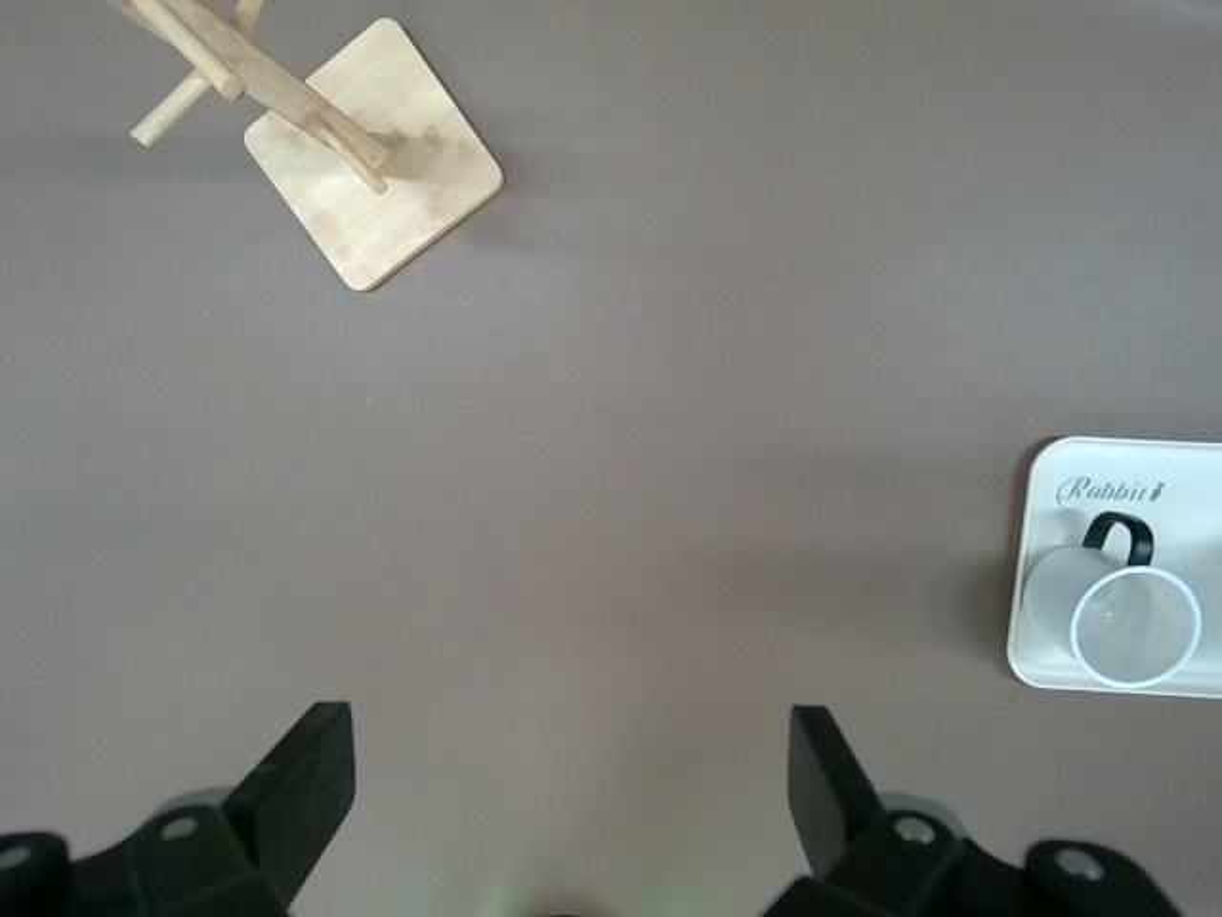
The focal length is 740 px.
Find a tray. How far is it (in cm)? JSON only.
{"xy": [1186, 518], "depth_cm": 62.5}
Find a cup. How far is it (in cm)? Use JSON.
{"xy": [1133, 623], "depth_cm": 61.8}
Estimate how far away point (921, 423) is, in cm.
62.4
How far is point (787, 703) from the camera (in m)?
0.67
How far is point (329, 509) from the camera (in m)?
0.66
